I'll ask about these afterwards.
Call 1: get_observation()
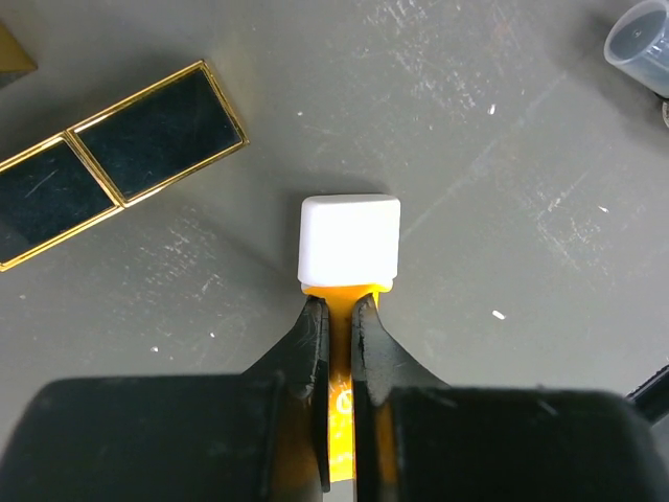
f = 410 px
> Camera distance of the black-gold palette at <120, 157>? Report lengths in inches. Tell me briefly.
Close to 3.9 inches.
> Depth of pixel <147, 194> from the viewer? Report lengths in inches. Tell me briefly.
Approximately 4.2 inches.
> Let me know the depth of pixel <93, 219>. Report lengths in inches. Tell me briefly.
Looks like 4.1 inches.
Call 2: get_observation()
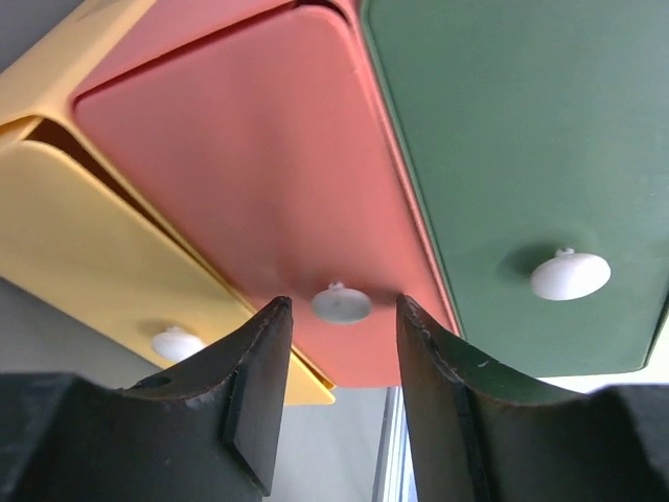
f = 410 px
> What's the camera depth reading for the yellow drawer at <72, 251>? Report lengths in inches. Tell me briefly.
About 4.9 inches.
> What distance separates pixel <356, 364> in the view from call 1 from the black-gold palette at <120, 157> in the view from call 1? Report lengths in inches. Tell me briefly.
Close to 3.0 inches.
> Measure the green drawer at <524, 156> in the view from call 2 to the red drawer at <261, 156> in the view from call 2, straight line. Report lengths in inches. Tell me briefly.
They're about 2.4 inches apart.
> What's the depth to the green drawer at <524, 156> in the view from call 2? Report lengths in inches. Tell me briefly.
Roughly 3.7 inches from the viewpoint.
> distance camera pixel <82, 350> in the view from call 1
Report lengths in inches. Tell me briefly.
It's roughly 5.7 inches from the lens.
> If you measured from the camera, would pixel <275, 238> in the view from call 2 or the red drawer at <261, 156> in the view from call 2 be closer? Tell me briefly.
The red drawer at <261, 156> in the view from call 2, by the look of it.
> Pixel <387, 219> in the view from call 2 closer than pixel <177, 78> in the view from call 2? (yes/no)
No.
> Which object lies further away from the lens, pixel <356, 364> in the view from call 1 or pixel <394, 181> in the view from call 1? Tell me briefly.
I think pixel <394, 181> in the view from call 1.
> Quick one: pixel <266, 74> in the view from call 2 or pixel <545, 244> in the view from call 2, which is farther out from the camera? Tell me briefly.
Farther: pixel <545, 244> in the view from call 2
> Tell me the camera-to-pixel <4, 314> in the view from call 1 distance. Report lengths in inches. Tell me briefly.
Around 5.2 inches.
